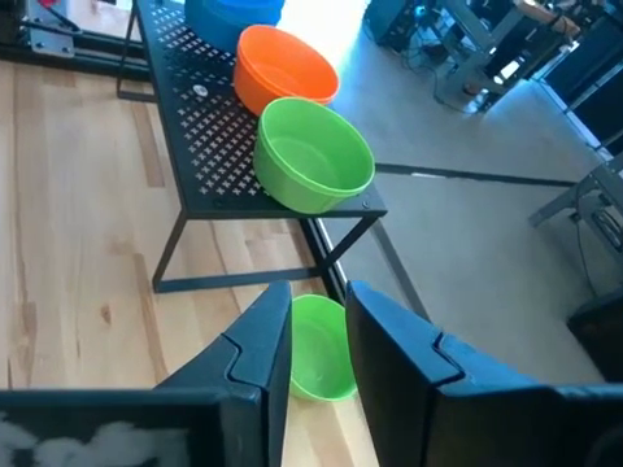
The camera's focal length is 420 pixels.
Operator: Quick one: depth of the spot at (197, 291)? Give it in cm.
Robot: Around 47.9 cm
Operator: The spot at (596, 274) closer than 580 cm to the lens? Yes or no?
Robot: Yes
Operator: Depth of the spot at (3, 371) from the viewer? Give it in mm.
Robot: Around 344 mm
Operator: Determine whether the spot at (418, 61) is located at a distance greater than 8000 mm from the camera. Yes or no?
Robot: No
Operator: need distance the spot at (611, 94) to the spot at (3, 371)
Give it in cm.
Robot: Around 514.4 cm
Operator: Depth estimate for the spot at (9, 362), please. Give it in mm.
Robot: Around 349 mm
